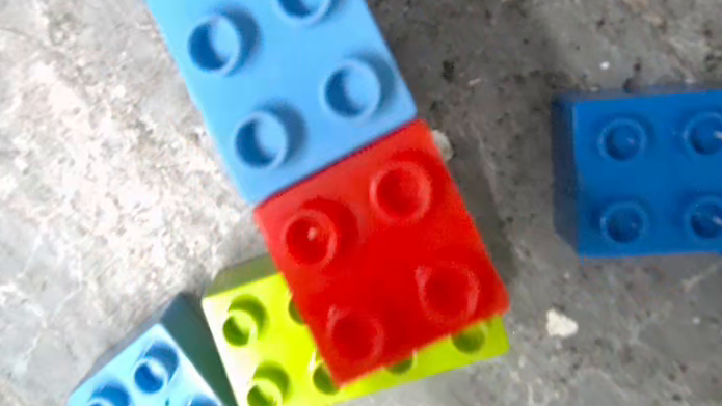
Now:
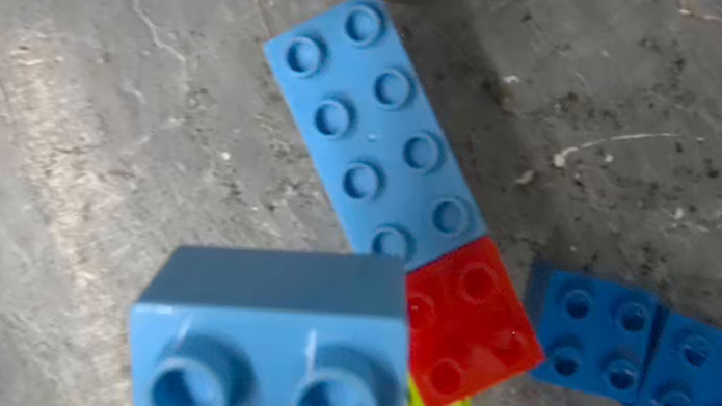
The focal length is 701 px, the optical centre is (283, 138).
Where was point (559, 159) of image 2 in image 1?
out of view
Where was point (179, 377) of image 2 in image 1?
moved
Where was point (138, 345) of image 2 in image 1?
moved
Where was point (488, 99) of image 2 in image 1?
out of view
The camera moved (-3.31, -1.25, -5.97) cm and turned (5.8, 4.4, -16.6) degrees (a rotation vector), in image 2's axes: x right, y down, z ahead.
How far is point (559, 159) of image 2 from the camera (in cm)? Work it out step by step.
Match in image 1: out of view, so can't triangulate
Estimated depth ≈ 22.7 cm
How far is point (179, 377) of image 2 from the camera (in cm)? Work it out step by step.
Match in image 1: it moved, so can't triangulate
Estimated depth ≈ 8.4 cm
